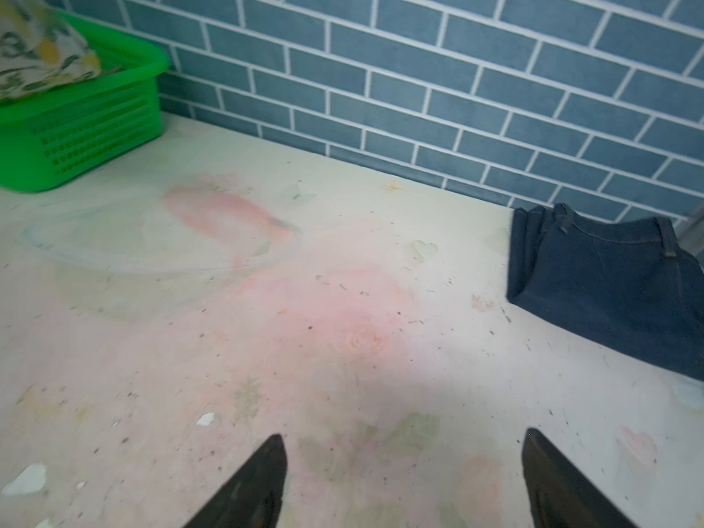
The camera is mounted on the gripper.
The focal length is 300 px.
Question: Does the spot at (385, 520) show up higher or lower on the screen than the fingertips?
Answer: Lower

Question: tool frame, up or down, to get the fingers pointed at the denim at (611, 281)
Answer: Down

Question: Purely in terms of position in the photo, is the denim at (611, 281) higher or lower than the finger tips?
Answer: Higher

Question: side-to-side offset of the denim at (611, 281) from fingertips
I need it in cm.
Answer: 27 centimetres to the right

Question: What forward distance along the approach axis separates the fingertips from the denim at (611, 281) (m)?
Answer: Approx. 0.28 metres

